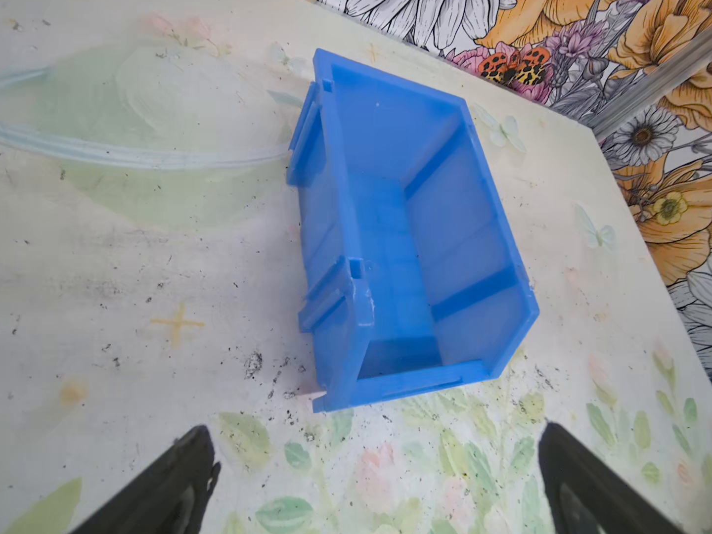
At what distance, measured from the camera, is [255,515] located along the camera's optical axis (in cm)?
22.6

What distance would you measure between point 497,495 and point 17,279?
393 millimetres

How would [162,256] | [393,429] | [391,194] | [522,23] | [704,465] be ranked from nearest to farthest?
[162,256]
[393,429]
[391,194]
[704,465]
[522,23]

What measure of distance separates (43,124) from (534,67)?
2.426ft

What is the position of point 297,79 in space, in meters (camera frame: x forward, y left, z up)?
(0.394, 0.067, 0.208)

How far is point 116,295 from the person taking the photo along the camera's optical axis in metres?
0.241

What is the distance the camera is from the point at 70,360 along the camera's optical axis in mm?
219

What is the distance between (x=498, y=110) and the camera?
57.2cm

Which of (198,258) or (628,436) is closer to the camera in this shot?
(198,258)

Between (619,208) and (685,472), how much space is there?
17.05 inches

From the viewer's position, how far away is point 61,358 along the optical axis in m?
0.217

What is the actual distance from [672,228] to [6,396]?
0.960 meters

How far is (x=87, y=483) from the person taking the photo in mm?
202

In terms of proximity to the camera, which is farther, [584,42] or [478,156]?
[584,42]

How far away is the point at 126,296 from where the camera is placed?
0.243 m

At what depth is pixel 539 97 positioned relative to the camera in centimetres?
69.2

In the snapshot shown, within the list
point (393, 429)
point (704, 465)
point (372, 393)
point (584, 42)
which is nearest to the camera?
point (372, 393)

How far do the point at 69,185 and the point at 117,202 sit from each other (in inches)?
1.20

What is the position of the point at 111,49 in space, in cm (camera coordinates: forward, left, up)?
(31.0, 21.9, 18.4)

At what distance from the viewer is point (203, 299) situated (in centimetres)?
26.2

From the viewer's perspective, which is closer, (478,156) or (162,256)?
(162,256)

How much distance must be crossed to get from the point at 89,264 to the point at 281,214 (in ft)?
0.467

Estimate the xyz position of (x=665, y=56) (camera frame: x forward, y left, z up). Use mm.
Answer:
(621, -630, 400)
